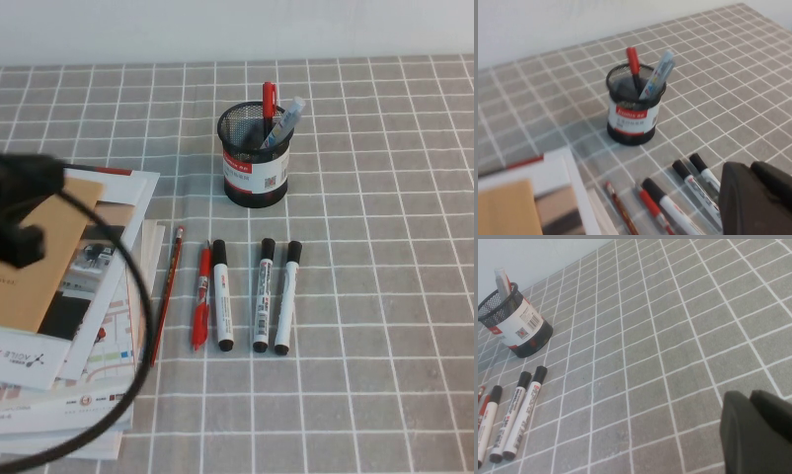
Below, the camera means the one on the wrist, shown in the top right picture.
The distance between the lens and the red pen at column 633, row 61 is 18 in.
Looking at the spot at pixel column 725, row 108 and the spot at pixel column 585, row 139, what sits nearer the lens is the spot at pixel column 585, row 139.
Of the two, the spot at pixel column 786, row 105 and the spot at pixel column 622, row 207, the farther is the spot at pixel column 786, row 105.
A straight line from the spot at pixel column 577, row 182 to the red pen at column 633, row 61 would be 8 in long.
In this image, the depth of the blue-grey pen at column 656, row 73 is roughly 17 in.
The estimated distance from the spot at pixel column 640, row 81 to the spot at pixel column 786, row 105 is 12 in.
Between the spot at pixel column 577, row 182 and the spot at pixel column 640, row 81, the one that lies farther from the camera is the spot at pixel column 640, row 81.
